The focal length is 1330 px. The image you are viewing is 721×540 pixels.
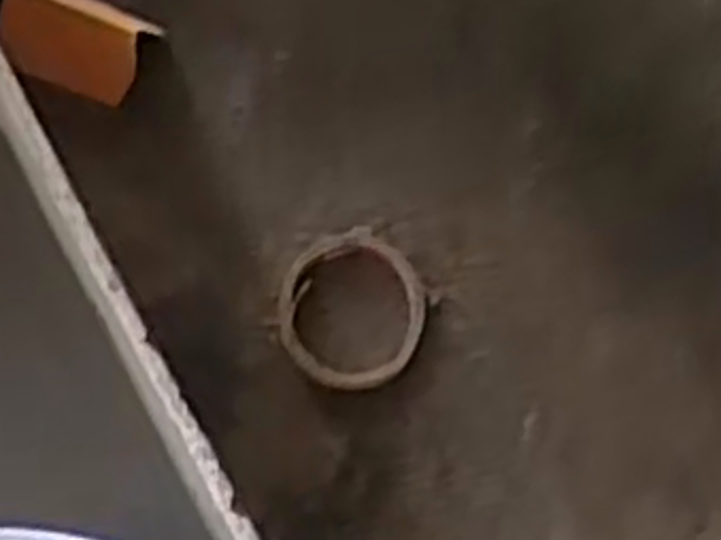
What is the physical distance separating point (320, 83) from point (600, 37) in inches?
6.96

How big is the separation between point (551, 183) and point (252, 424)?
0.226m

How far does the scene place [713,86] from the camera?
813mm

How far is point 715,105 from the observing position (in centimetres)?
80.7

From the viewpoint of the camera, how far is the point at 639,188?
30.78 inches

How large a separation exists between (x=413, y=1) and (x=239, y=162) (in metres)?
0.153

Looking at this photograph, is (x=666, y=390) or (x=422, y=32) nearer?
(x=666, y=390)

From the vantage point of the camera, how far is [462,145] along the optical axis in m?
0.790

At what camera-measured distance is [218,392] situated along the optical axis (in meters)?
0.730

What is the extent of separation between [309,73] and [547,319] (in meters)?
0.204

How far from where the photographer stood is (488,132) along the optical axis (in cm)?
79.4

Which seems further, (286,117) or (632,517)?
(286,117)

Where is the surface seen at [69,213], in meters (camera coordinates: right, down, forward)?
(-0.142, -0.027, 0.648)

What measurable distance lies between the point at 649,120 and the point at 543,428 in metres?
0.206

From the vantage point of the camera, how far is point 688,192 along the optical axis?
2.547 feet

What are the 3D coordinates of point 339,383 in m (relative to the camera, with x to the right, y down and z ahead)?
(-0.012, 0.063, 0.736)

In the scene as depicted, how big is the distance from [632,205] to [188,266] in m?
0.259

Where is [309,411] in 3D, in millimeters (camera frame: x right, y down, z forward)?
(-28, 78, 731)

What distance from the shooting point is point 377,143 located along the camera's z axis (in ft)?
2.582

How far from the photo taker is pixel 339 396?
73.4cm
